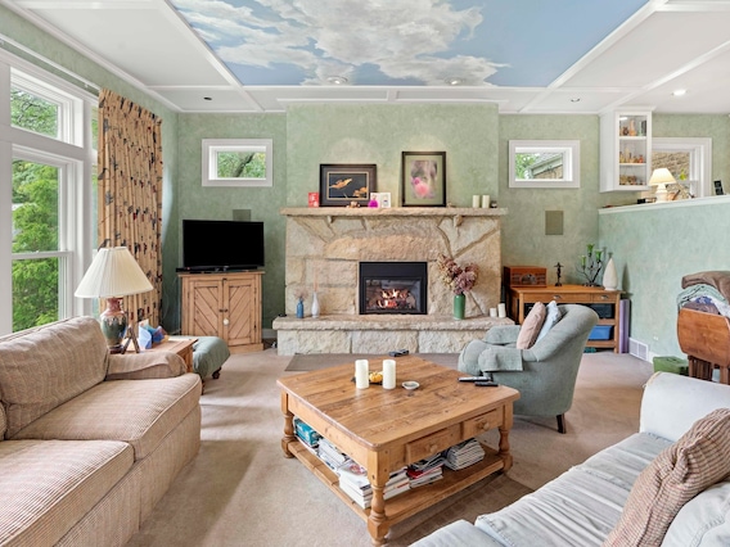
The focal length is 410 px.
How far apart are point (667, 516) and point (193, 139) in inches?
229

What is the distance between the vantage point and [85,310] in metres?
3.69

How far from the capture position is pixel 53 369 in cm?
208

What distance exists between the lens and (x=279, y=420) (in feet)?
9.84

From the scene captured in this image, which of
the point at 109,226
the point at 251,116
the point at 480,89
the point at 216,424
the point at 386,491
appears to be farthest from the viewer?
the point at 251,116

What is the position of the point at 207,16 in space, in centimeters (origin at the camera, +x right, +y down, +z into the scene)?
(-115, -188, 300)

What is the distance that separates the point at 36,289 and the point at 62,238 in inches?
20.3

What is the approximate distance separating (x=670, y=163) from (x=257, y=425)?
594cm

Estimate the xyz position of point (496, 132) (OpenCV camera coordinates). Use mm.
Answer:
(1579, -1683, 4871)

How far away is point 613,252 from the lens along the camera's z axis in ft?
16.4

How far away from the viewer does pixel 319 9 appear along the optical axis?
2.89 meters

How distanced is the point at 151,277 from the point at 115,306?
1.73 m

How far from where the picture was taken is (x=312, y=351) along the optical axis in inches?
183

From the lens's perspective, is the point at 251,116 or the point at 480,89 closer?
the point at 480,89

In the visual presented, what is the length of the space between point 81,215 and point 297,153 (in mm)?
2313

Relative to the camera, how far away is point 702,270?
3584 mm

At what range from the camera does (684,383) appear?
1.83 m

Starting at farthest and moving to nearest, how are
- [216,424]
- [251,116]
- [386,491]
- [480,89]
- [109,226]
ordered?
[251,116] → [480,89] → [109,226] → [216,424] → [386,491]

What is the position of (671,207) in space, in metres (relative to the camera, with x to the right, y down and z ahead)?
(3.02, -0.65, 3.98)

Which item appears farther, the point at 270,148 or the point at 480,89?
the point at 270,148

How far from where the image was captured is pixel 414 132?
4895mm

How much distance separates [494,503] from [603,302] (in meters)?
3.45

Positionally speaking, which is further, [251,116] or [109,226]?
[251,116]
